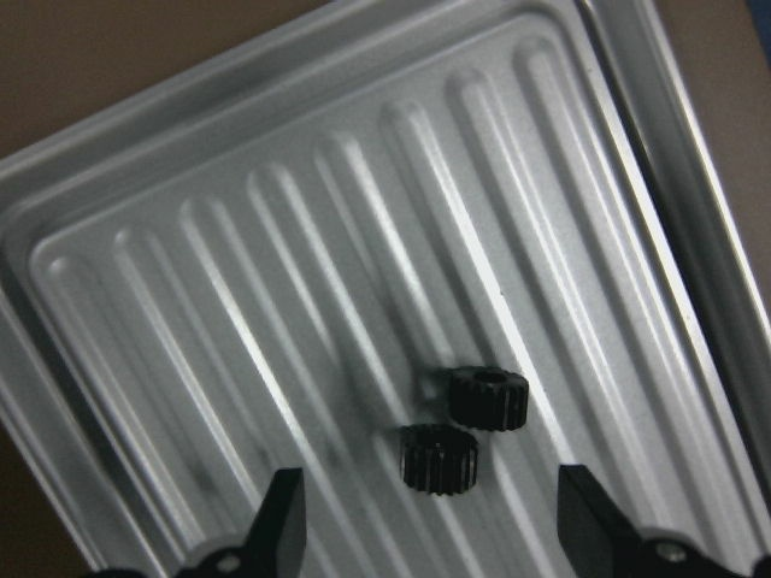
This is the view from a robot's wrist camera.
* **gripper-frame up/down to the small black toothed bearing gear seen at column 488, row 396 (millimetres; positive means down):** -31
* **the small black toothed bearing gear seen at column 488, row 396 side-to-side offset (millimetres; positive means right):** 15
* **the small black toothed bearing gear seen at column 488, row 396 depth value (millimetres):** 147
